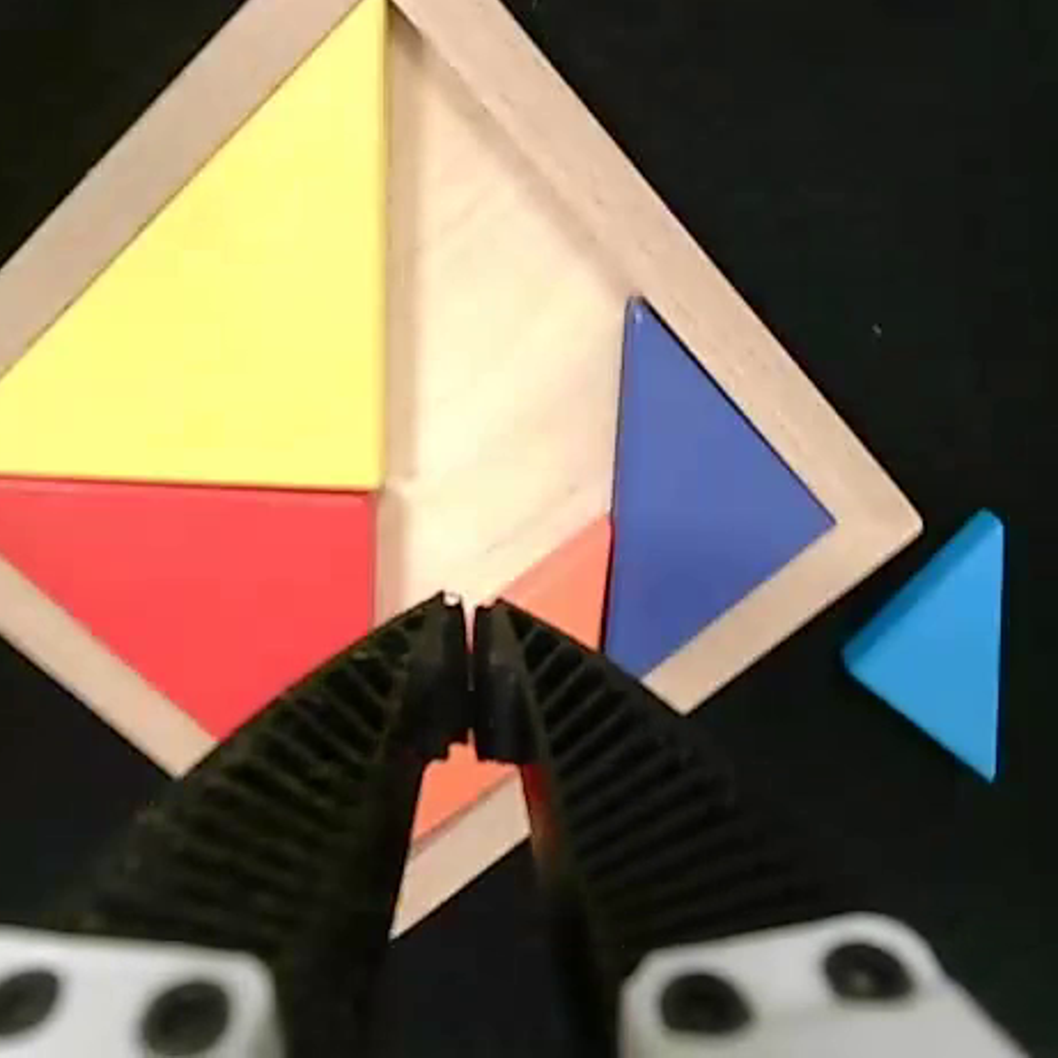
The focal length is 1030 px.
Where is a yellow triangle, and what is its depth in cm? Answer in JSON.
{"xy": [242, 327], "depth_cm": 15.4}
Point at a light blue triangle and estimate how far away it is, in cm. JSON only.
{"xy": [946, 648], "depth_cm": 17.3}
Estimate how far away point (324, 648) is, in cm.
17.4
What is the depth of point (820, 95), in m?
0.151
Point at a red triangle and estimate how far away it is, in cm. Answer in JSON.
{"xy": [196, 579], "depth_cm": 16.8}
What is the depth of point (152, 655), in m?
0.172
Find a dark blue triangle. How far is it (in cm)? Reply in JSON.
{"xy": [701, 496], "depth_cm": 16.7}
